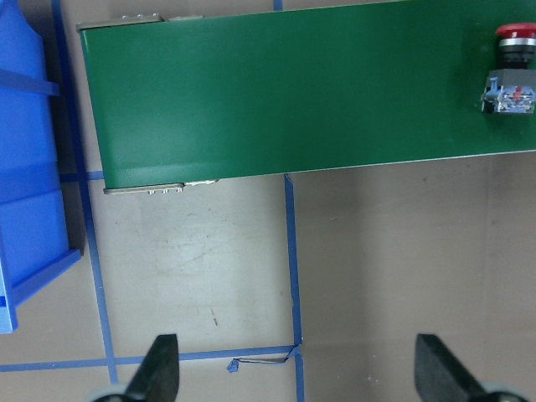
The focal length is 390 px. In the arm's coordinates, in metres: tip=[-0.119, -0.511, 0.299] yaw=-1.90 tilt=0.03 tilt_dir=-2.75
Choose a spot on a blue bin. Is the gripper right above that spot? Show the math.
Blue bin: at (36, 255)
Spot straight below the gripper: (277, 215)
Offset right in the picture ≈ -0.247 m
Offset up in the picture ≈ -0.023 m
Picture right, in the arm's axes = (cos(yaw), sin(yaw)) = (cos(-1.90), sin(-1.90)) = (-0.323, -0.946)
Picture up, in the arm's axes = (-sin(yaw), cos(yaw)) = (0.946, -0.323)
Move = offset right * picture right + offset up * picture up = -0.247 * (-0.323, -0.946) + (-0.023) * (0.946, -0.323) = (0.058, 0.241) m
Target = tip + move = (-0.119, -0.511) + (0.058, 0.241) = (-0.061, -0.270) m
Length of the move = sqrt(0.058^2 + 0.241^2) = 0.248 m
Lined up (within 0.02 m)? 0.248 >= 0.02, so no
